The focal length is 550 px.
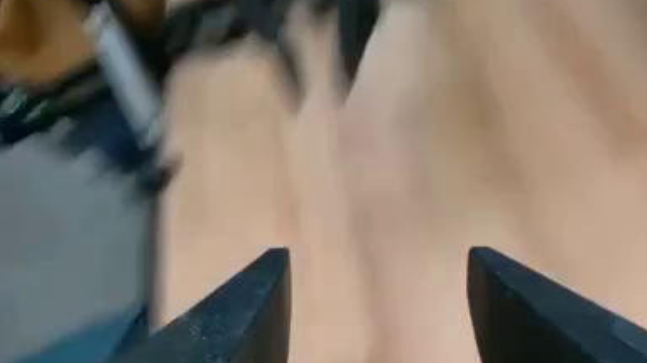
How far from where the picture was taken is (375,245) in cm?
43.6

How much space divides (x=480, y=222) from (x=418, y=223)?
0.159 feet

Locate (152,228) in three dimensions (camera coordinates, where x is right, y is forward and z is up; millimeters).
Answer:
(-170, 555, -47)

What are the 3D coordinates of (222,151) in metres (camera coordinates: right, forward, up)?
(-0.104, 0.569, 0.031)

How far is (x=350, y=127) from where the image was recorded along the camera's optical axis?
510 millimetres

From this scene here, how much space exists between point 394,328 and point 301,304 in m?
0.080

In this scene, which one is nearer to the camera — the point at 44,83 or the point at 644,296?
the point at 644,296

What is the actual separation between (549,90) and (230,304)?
0.418 m

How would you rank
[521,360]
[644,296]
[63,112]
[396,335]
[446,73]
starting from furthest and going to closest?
1. [63,112]
2. [446,73]
3. [396,335]
4. [644,296]
5. [521,360]

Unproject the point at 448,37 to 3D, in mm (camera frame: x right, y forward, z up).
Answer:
(118, 512, 135)

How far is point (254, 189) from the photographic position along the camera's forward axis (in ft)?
1.712

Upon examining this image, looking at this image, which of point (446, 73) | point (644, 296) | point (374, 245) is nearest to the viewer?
point (644, 296)

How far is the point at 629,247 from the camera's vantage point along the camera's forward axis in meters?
0.354

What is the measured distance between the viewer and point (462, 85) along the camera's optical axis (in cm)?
47.8

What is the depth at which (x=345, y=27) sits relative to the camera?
0.342 m

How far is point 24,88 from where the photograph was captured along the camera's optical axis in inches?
30.31

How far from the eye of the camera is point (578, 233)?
1.220 feet

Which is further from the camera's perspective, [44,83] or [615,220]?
[44,83]

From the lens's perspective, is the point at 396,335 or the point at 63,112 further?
the point at 63,112

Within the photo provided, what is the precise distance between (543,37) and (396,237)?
216 millimetres

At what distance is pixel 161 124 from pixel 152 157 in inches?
1.84

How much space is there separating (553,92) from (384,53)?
17.0 cm

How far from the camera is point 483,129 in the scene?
0.447m
